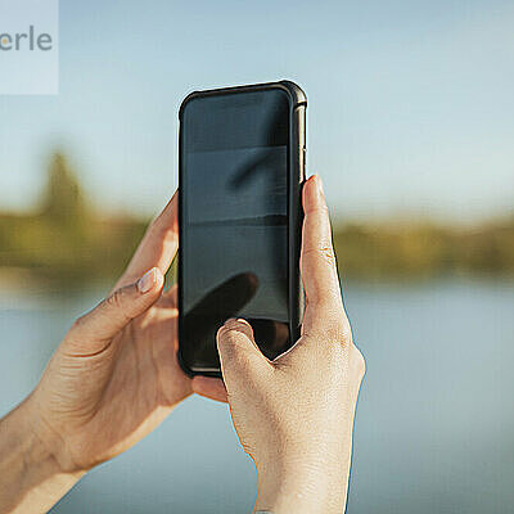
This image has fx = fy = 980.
The black smartphone is roughly 2.5 in across.
The black smartphone lies at roughly 20.1 in from the camera.
The real-world length of the black smartphone comes to approximately 5.9 in.
